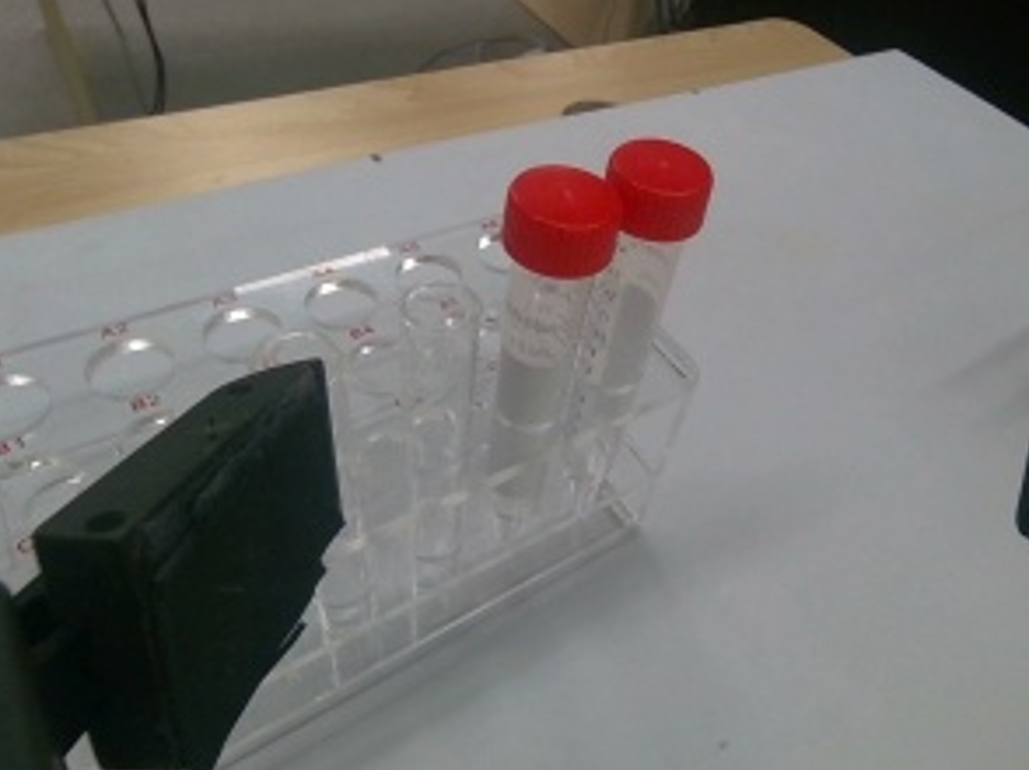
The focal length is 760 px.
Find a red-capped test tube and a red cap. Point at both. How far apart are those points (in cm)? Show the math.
Red-capped test tube: pixel (558, 232), depth ≈ 13.1 cm
Red cap: pixel (656, 169), depth ≈ 14.6 cm
Difference across the image ≈ 2.3 cm
Depth difference = 14.6 - 13.1 = 1.5 cm
Straight-line distance = √(difference across the image² + depth difference²) = √(2.3² + 1.5²) = 2.7 cm
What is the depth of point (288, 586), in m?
0.08
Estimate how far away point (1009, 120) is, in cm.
49.5
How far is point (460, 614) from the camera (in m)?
0.21
